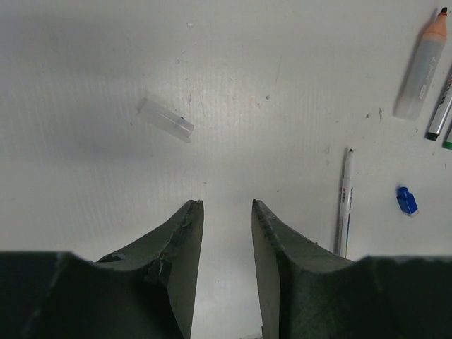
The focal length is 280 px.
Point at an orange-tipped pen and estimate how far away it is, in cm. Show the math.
Position in the image: (422, 67)
Edges: (412, 58), (435, 67)
Apparent span = sqrt((435 - 412)**2 + (67 - 58)**2) = 25 px
Physical span ~ 2.2 cm
Distance = focal length * physical span / apparent span = 280 * 2.2 / 25 = 24.6 cm
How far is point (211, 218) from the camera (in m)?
0.247
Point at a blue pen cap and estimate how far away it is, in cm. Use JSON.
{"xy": [406, 200], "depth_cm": 30.7}
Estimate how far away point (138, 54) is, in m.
0.193
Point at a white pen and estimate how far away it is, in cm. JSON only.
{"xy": [345, 201], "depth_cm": 28.8}
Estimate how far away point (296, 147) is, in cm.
25.5
